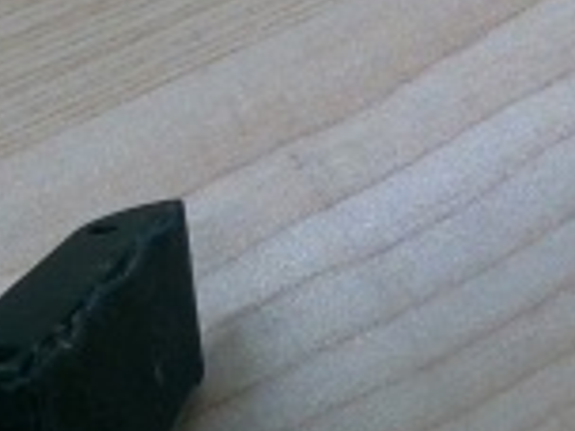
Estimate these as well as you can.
- What is the distance between the camera and the spot at (304,122) in cm? Say it as you would aloud.
- Twelve centimetres
- Estimate the true distance between the spot at (228,168) and the spot at (365,190). Give it in cm. Say it as you would aloud.
- Two centimetres
- camera to the spot at (122,221) distance pls
Give it in cm. Say it as you would aloud.
- Nine centimetres
- Tell me if the spot at (228,168) is beyond 6 centimetres from the camera. Reply YES or NO.
- YES
